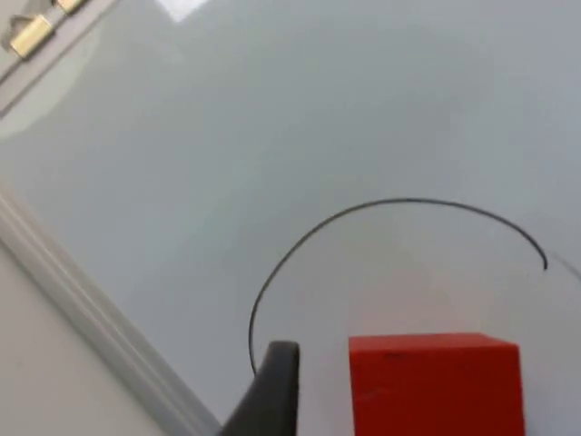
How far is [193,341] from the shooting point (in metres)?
0.223

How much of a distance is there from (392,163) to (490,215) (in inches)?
1.69

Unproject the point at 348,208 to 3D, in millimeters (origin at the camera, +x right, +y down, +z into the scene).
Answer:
(24, -10, 222)

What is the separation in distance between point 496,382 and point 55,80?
0.677 feet

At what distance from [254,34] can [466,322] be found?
14.4 cm

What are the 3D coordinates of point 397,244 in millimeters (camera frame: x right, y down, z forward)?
(43, 4, 219)

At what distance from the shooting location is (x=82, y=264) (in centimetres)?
22.9

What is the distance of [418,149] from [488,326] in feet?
0.242

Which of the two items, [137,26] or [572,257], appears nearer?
[572,257]

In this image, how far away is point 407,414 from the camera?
0.165 meters

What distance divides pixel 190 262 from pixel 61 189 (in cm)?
6.3

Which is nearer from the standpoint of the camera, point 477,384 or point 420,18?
point 477,384

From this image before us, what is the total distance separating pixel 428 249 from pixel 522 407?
0.072m

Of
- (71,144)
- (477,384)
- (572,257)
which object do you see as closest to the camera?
(477,384)

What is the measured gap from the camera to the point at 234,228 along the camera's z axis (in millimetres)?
225

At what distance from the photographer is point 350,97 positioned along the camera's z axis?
0.225 meters

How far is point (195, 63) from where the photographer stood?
0.232 meters

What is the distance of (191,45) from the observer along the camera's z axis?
9.16 inches

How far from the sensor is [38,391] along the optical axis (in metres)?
0.230

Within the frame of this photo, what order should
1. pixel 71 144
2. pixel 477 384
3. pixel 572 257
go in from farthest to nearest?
pixel 71 144 → pixel 572 257 → pixel 477 384

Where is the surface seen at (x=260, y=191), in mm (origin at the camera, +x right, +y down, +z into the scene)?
(-12, -17, 226)

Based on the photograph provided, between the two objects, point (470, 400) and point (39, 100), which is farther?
point (39, 100)

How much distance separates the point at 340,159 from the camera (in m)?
0.224
